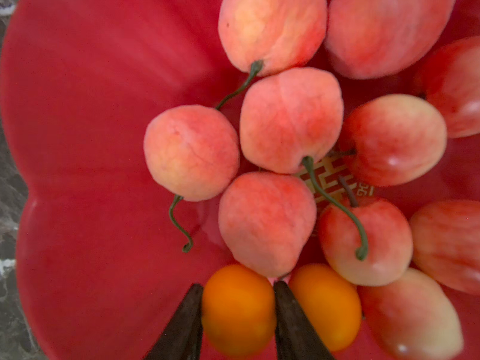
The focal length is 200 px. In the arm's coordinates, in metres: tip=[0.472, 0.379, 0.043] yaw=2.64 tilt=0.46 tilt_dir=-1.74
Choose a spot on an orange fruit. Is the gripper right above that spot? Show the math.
Orange fruit: at (238, 312)
Spot straight below the gripper: (239, 294)
Gap right in the picture ≈ 0.003 m
Gap up in the picture ≈ 0.005 m, after correcting for the viewing angle (in raw pixels, the point is below the landing spot)
Picture right, in the arm's axes = (cos(yaw), sin(yaw)) = (cos(2.64), sin(2.64)) = (-0.877, 0.481)
Picture up, in the arm's axes = (-sin(yaw), cos(yaw)) = (-0.481, -0.877)
Move = gap right · picture right + gap up · picture up = 0.003 · (-0.877, 0.481) + 0.005 · (-0.481, -0.877) = (-0.005, -0.003) m
New position = tip + move = (0.472, 0.379) + (-0.005, -0.003) = (0.467, 0.376) m
Distance to move = √((-0.005)² + (-0.003)²) = 0.006 m
Lined up (within 0.02 m)? 0.006 < 0.02, so yes
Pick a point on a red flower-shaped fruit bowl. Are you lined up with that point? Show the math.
Red flower-shaped fruit bowl: at (91, 139)
Spot straight below the gripper: (239, 294)
Gap right in the picture ≈ -0.064 m
Gap up in the picture ≈ 0.066 m
Picture right, in the arm's axes = (cos(yaw), sin(yaw)) = (cos(2.64), sin(2.64)) = (-0.877, 0.481)
Picture up, in the arm's axes = (-sin(yaw), cos(yaw)) = (-0.481, -0.877)
Move = gap right · picture right + gap up · picture up = -0.064 · (-0.877, 0.481) + 0.066 · (-0.481, -0.877) = (0.024, -0.089) m
New position = tip + move = (0.472, 0.379) + (0.024, -0.089) = (0.496, 0.290) m
Distance to move = √(0.024² + (-0.089)²) = 0.092 m
Lined up (within 0.02 m)? 0.092 ≥ 0.02, so no
